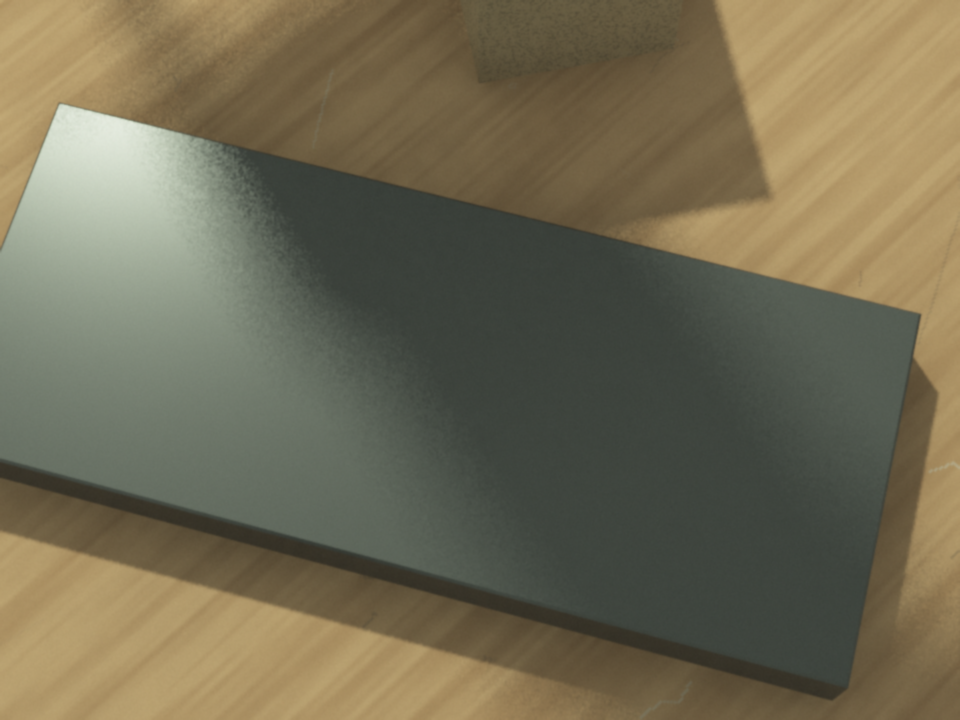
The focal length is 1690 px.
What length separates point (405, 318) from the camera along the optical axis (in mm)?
465

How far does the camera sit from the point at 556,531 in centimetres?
44.5

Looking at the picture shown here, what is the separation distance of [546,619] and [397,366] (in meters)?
0.079

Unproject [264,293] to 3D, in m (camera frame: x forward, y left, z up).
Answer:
(0.468, 0.060, 0.018)

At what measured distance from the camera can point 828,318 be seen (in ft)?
1.525

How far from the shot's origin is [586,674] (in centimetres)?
45.4

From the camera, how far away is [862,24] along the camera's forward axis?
52.2cm

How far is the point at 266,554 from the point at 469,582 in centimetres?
6.2

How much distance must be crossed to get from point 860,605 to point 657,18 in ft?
0.597

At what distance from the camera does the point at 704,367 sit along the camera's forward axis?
46.0 cm

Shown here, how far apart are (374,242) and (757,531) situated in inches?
5.20

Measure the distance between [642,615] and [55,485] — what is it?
6.43 inches

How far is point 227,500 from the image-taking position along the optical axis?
1.469 feet

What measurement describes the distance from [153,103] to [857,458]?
0.769ft

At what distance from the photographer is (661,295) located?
0.467 metres

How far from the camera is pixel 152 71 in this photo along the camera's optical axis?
1.698ft

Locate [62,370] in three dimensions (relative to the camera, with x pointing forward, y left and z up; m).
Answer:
(0.460, 0.114, -0.003)

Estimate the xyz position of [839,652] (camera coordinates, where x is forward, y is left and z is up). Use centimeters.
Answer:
(43.3, -9.2, -7.5)
